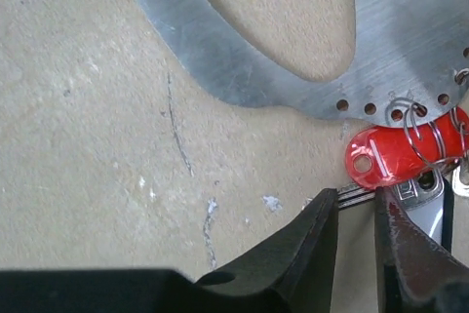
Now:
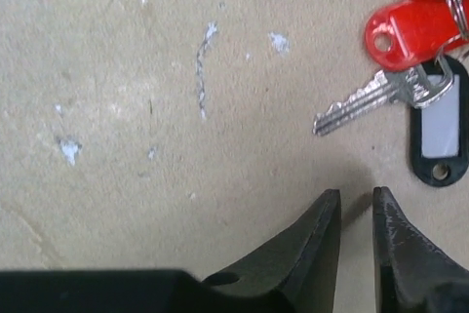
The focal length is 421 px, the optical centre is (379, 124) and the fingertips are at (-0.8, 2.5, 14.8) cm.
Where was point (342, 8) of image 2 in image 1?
[322, 159]
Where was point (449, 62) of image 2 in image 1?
[433, 171]
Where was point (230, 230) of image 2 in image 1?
out of view
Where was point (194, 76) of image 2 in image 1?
[204, 248]
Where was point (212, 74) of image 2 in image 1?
[219, 243]
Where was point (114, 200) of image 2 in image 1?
out of view
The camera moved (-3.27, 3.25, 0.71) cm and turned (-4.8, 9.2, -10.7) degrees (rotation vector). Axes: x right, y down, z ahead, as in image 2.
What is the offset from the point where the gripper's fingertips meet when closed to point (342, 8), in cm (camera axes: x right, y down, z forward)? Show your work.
Match in image 1: (322, 159)
Lens distortion: small
Corrected for the turn = (322, 159) rotated by (4.8, -9.2, 10.7) degrees = (249, 106)
Parallax in y = 106 − 8 = 98 px
Pixels from centre = 106 − 124 = -18 px
Depth = (focal length × move down − pixels from centre × move ahead) ÷ parallax = (421 × 3.25 − (-18) × 0.71) ÷ 98 = (1368.25 − (-12.78)) ÷ 98 = 1381.03 ÷ 98 = 14.1 cm
Right of the camera = (x − centre x) × depth ÷ focal length = (342 − 379) × 14.1 ÷ 421 = -1.2 cm
Down from the camera = (y − centre y) × depth ÷ focal length = (8 − 124) × 14.1 ÷ 421 = -3.9 cm
Offset = (right, down, depth) − fingertips = (-1.2, -3.9, 14.1) − (-0.8, 2.5, 14.8) = (-0.4, -6.4, -0.7) cm
Would closing now pinch that exact spot? no
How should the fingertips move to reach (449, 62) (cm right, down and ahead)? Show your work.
Match in image 1: (433, 171)
Lens distortion: small
Corrected for the turn = (433, 171) rotated by (4.8, -9.2, 10.7) degrees = (359, 138)
Parallax in x = 359 − 449 = -90 px
Pixels from centre = 359 − 379 = -20 px
Depth = (focal length × move right − pixels from centre × move ahead) ÷ parallax = (421 × (-3.27) − (-20) × 0.71) ÷ (-90) = (-1376.67 − (-14.2)) ÷ (-90) = -1362.47 ÷ (-90) = 15.1 cm
Right of the camera = (x − centre x) × depth ÷ focal length = (449 − 379) × 15.1 ÷ 421 = 2.5 cm
Down from the camera = (y − centre y) × depth ÷ focal length = (62 − 124) × 15.1 ÷ 421 = -2.2 cm
Offset = (right, down, depth) − fingertips = (2.5, -2.2, 15.1) − (-0.8, 2.5, 14.8) = (3.3, -4.7, 0.3) cm
Would closing now pinch that exact spot? no
